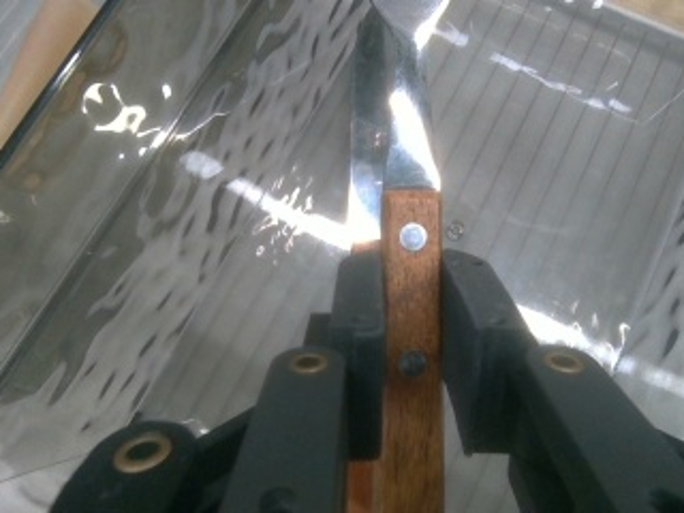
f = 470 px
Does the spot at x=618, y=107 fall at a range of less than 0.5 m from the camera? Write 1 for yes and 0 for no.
1
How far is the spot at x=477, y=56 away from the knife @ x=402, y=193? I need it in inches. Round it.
I'd say 6 in.
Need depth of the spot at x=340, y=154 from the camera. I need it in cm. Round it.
Close to 19 cm.
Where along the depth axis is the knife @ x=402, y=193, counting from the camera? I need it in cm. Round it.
The knife @ x=402, y=193 sits about 9 cm away.
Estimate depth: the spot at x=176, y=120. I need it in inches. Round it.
The spot at x=176, y=120 sits about 5 in away.
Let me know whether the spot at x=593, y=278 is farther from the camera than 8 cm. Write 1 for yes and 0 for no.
1
